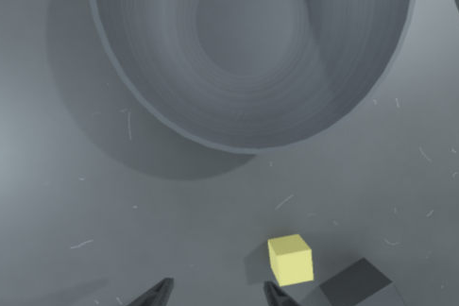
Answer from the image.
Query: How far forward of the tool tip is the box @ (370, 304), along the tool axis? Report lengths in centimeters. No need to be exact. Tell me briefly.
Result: That'd be 5 centimetres.
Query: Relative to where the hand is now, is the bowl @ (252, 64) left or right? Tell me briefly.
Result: Right, no doubt.
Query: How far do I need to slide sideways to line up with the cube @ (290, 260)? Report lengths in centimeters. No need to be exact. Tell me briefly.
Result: Should be 5 centimetres to the right.
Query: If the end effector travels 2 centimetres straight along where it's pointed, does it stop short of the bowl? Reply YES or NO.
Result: YES
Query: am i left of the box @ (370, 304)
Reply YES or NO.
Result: YES
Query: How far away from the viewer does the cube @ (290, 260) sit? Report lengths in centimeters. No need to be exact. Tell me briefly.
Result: 18 centimetres or so.
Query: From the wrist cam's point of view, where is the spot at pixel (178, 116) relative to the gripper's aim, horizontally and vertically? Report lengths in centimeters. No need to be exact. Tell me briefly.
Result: Just 2 centimetres to the left and 9 centimetres up.
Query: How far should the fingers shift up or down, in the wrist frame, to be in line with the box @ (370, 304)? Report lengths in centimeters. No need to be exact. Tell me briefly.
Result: 4 centimetres down.
